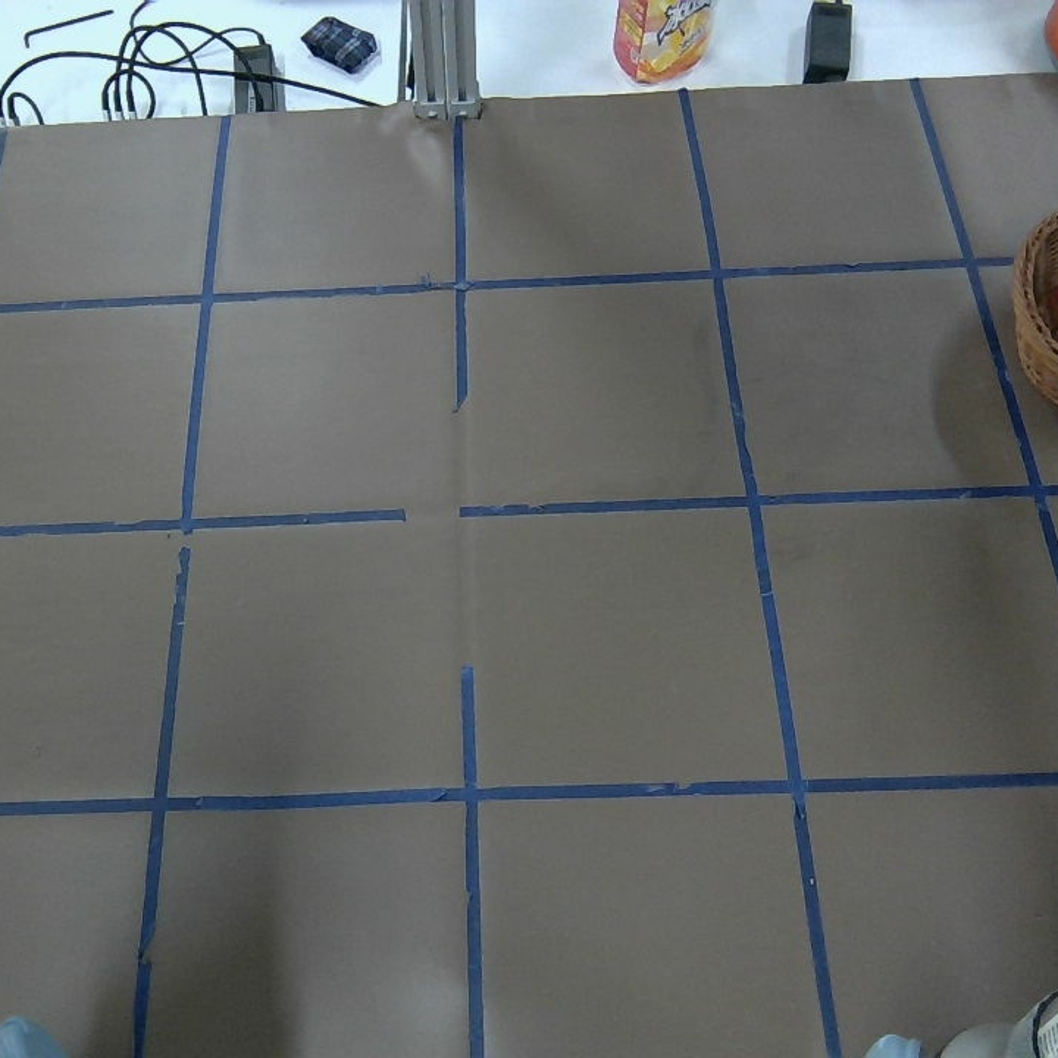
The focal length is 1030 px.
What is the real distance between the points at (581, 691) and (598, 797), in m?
0.084
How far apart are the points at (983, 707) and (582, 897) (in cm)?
34.7
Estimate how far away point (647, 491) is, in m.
0.881
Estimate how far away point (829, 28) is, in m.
1.171
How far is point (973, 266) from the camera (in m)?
0.954
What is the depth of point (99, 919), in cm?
76.4
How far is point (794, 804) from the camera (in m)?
0.771
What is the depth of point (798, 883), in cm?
74.7
